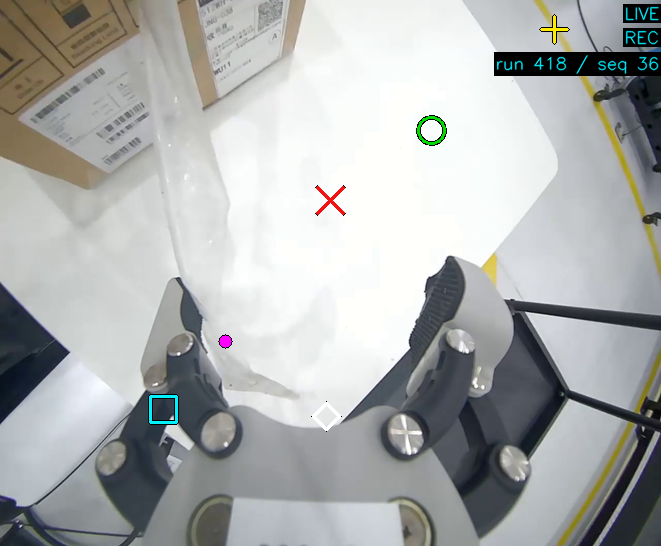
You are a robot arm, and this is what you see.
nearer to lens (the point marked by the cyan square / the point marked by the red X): the point marked by the cyan square
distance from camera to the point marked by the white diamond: 26.2 cm
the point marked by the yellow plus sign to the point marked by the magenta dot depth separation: 100.8 cm
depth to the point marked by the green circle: 28.3 cm
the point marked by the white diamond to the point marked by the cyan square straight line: 22.4 cm
